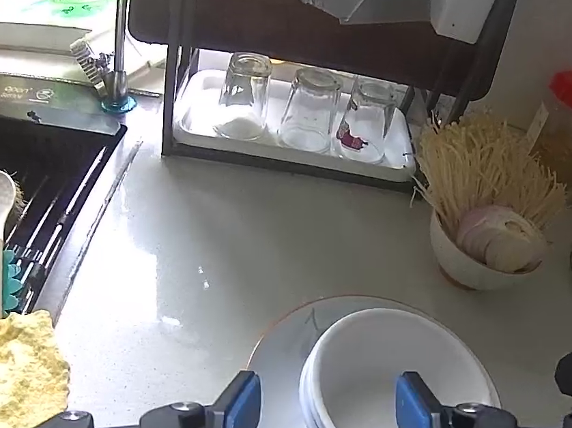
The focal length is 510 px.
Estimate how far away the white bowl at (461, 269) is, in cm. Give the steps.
True size ~ 9.1 cm
Edge pixels: (430, 240), (516, 283)
Apparent size = sqrt((516 - 430)**2 + (283 - 240)**2) = 96 px
Depth = focal length * true size / apparent size = 510 * 9.1 / 96 = 48.3 cm
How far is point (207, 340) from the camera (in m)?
0.40
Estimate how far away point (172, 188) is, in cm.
49.5
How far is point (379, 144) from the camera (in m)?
0.58
